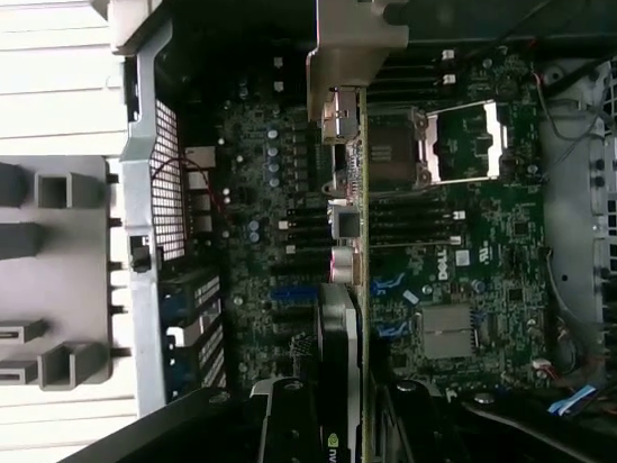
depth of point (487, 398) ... 0.102 m.
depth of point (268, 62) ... 0.379 m.
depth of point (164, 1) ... 0.236 m.
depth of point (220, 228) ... 0.383 m.
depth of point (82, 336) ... 0.402 m.
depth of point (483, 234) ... 0.386 m.
